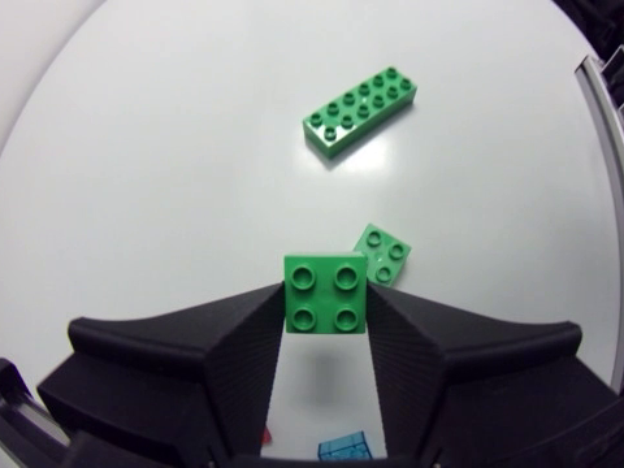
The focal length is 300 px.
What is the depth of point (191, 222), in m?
0.21
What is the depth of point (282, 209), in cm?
20.7
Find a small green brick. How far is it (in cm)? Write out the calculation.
Pixel: (384, 248)
Endpoints: (357, 244), (399, 269)
Size in pixels = √((399 - 357)² + (269 - 244)²) = 49 px
Real size ≈ 2.9 cm
Depth = focal length · real size / size in pixels = 300 · 2.9 / 49 = 17.8 cm
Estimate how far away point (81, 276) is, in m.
0.19
